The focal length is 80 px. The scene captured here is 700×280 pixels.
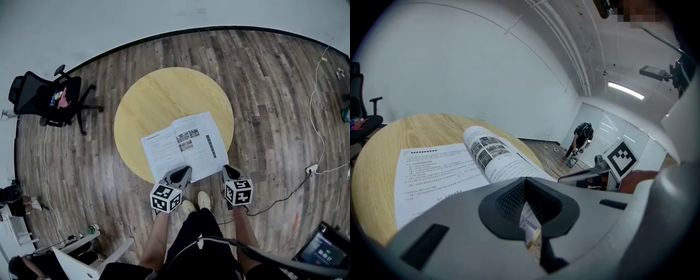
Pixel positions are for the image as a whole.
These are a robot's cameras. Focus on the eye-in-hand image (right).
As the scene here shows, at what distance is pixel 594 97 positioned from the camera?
288.9 centimetres

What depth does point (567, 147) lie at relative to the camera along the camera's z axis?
148.47 inches

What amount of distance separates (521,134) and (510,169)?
219.0 cm

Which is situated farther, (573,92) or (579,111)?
(579,111)

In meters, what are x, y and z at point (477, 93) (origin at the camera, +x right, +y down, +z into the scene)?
(-0.813, -0.766, 1.187)

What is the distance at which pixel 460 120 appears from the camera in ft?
1.13

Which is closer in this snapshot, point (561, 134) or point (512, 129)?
point (512, 129)

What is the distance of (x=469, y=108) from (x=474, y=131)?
1409mm

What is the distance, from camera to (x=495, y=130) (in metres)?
0.43

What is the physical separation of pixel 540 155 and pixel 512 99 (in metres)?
1.52

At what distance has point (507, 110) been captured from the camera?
170.7 centimetres

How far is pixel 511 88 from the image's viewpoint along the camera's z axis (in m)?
1.50

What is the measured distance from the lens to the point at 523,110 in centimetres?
193.2

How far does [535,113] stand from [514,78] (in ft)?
3.46

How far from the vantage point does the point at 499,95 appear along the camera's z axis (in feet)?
4.71

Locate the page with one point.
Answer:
[442,163]

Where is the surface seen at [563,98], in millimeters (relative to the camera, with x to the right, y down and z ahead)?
(1425, -1476, 2698)

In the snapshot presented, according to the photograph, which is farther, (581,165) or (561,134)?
(561,134)
